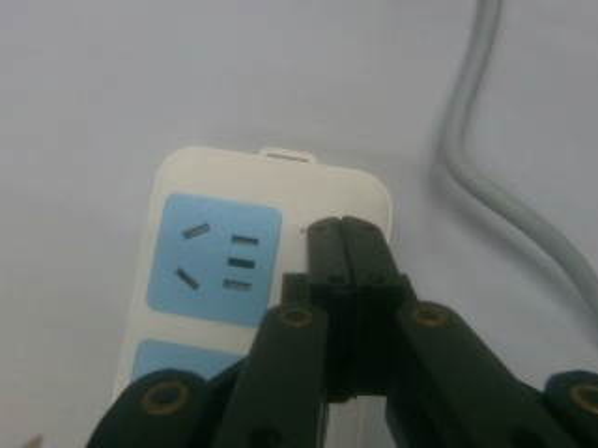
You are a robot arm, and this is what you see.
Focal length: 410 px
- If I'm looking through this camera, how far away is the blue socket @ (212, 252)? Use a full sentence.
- The blue socket @ (212, 252) appears at a camera distance of 117 mm.
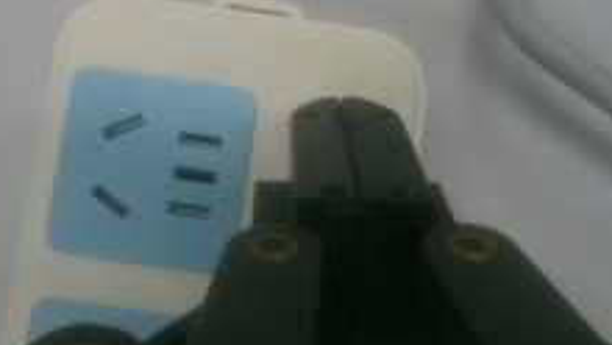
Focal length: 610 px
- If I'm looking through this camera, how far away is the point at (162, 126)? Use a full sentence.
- The point at (162, 126) appears at a camera distance of 111 mm.
